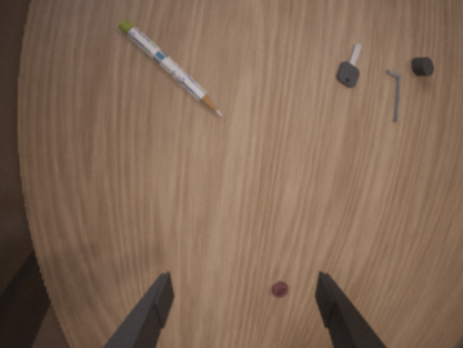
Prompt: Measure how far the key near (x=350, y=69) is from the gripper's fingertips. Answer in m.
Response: 0.203 m.

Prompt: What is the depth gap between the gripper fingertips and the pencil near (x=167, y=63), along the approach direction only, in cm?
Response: 9.2 cm.

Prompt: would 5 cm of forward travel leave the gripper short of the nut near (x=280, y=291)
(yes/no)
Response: Yes.

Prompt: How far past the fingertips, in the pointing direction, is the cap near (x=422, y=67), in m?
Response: 0.145 m.

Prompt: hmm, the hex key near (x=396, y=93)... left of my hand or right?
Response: Right.

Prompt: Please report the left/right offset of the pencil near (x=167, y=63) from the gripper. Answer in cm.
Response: 5.5 cm left.

